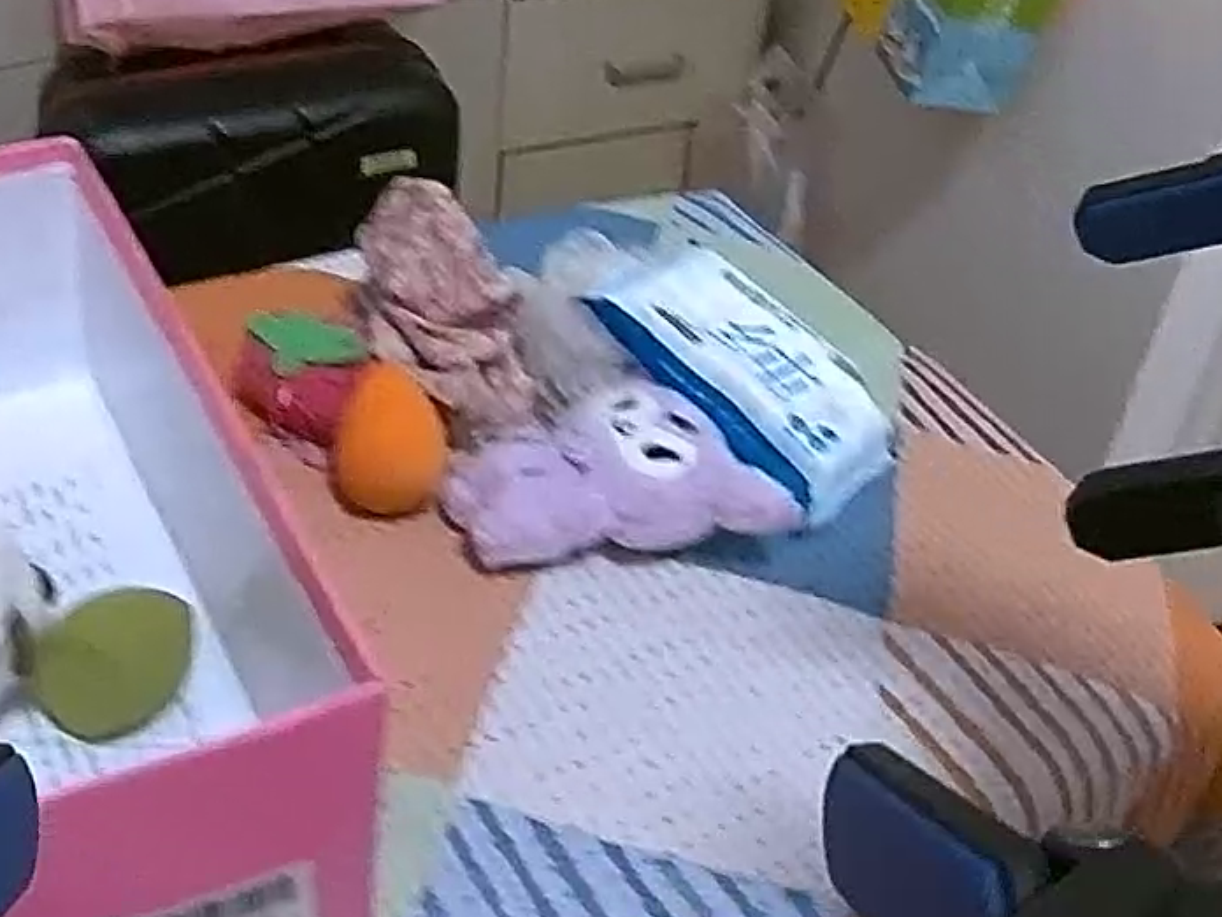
Q: Which way would a fan aimed from the tissue pack at the orange plush located at (394, 436) push the air, left or right as seen by the camera?
A: left
Q: Does nudging the purple plush located at (608, 476) on its right side, as the camera sees it, move it farther or closer, relative to the strawberry toy?
A: closer
Q: After turning the image 90 degrees counterclockwise, is the orange plush located at (394, 436) above or below the purple plush located at (608, 476)?
A: below
Q: If this photo were printed on thin paper and viewed from the back against a light, which side would the pink box located at (211, 777) be on, right or left?
A: right
